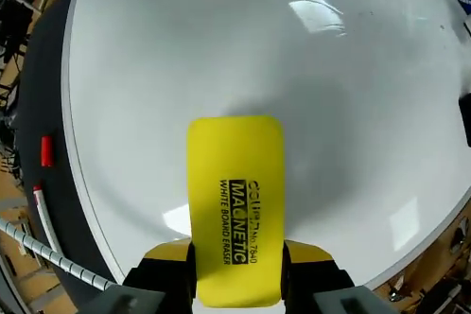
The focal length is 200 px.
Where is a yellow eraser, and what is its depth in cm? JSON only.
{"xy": [235, 151], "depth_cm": 8.9}
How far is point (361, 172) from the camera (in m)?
0.145
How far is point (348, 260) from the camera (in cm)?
14.3
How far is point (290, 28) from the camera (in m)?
0.151
